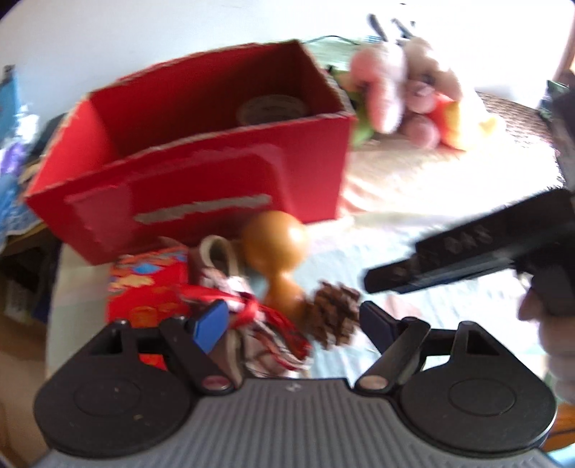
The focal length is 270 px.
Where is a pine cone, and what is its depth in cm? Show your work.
Pixel: (336, 315)
Edge pixels: (329, 348), (333, 284)
Apparent size = sqrt((333 - 329)**2 + (348 - 284)**2) = 64 px
Physical size ~ 5.0 cm
Distance from the camera = focal length * physical size / apparent size = 270 * 5.0 / 64 = 21.1 cm
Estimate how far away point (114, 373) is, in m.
0.053
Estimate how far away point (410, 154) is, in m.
0.333
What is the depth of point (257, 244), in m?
0.211
